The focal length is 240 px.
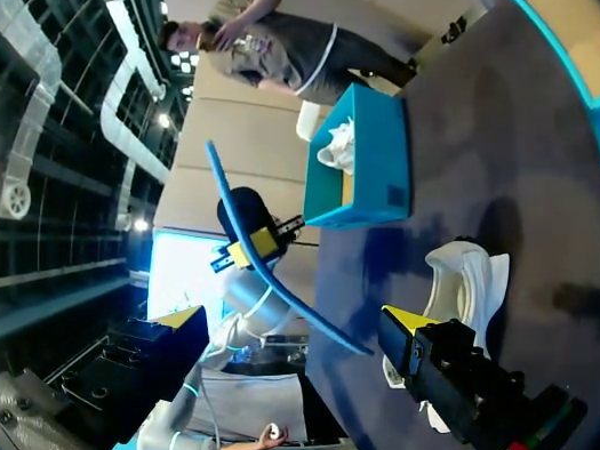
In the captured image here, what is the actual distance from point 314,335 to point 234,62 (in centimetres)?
139.8

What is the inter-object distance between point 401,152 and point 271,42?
944mm

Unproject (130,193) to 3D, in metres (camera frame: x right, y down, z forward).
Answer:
(-4.394, -0.811, 5.112)

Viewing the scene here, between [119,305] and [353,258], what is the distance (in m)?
6.66

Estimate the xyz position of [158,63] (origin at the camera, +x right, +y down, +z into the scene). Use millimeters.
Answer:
(-3446, -3966, 4139)

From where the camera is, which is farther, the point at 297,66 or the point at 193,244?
the point at 193,244

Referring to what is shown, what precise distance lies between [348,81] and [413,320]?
1.37m

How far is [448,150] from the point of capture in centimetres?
36.8

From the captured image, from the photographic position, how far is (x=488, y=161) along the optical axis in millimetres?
279

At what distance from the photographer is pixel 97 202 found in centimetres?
390.9

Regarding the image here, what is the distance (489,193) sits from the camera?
27.8cm

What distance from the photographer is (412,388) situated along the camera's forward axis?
70 mm

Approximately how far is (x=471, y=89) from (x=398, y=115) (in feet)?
0.71

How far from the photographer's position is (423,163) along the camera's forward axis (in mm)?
440

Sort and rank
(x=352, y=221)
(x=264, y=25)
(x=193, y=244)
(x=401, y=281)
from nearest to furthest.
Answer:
1. (x=401, y=281)
2. (x=352, y=221)
3. (x=264, y=25)
4. (x=193, y=244)

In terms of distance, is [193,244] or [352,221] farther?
[193,244]

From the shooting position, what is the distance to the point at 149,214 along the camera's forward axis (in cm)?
569.3

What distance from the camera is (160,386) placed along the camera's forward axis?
0.197ft

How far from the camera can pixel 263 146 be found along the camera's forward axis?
2.32 meters

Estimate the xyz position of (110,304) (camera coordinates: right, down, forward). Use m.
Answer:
(-4.775, 2.033, 4.441)

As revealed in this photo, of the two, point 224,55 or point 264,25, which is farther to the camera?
point 224,55

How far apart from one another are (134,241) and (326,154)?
21.871ft

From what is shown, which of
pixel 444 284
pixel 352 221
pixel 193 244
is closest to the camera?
pixel 444 284
